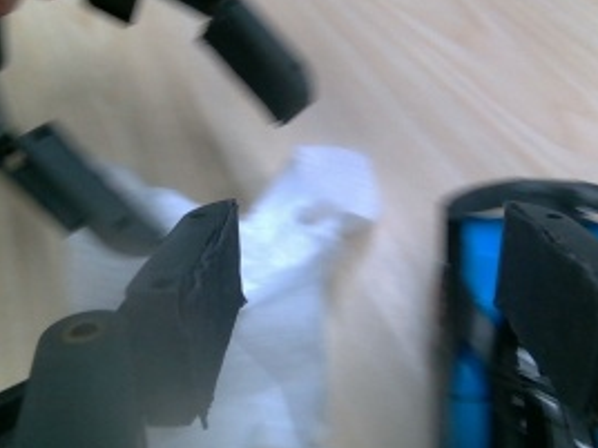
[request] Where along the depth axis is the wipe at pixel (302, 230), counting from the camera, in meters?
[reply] 0.174 m
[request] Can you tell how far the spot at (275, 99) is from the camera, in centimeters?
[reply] 16.2 cm
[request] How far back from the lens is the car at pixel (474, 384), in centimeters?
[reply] 12.1 cm
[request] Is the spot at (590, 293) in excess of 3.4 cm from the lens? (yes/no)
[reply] yes
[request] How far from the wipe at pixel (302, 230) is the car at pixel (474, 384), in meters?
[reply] 0.078 m
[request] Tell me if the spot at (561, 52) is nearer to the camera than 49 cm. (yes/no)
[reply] yes
